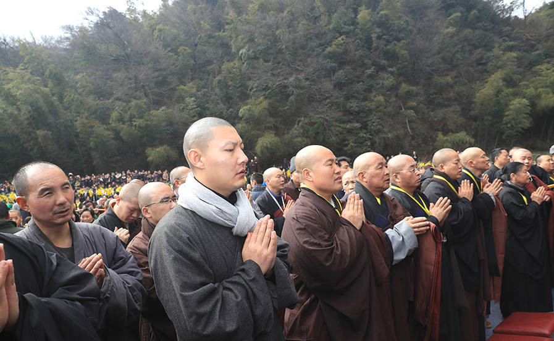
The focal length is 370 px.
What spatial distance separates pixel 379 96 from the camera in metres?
31.7

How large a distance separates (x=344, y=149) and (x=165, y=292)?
29.6 meters

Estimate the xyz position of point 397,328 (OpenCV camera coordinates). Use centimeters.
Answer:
(90, 117, 272)

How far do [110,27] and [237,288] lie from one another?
47.6 meters

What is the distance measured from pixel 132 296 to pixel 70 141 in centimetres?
3604

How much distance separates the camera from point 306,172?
2.74 m

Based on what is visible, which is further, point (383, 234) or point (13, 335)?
point (383, 234)

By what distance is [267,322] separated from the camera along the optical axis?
1585mm

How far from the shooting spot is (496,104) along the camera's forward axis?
30656mm

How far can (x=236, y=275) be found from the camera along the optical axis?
1581mm

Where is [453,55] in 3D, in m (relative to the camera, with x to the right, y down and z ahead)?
(17.25, -11.29, 35.81)

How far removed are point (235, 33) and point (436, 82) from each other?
2087 centimetres

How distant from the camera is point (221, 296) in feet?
4.91

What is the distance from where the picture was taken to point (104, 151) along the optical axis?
31.9 m

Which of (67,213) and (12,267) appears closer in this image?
(12,267)

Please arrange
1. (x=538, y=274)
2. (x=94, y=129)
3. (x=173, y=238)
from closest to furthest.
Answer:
(x=173, y=238) → (x=538, y=274) → (x=94, y=129)

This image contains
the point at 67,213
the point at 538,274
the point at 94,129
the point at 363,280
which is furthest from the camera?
the point at 94,129

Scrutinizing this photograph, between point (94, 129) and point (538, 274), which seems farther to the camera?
point (94, 129)

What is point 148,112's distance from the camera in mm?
33062

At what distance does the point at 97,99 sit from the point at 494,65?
3756 cm

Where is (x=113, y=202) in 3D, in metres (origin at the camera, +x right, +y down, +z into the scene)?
(-1.63, 0.32, 3.65)

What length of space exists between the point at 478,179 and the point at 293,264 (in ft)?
9.31

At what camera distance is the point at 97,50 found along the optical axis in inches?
1532
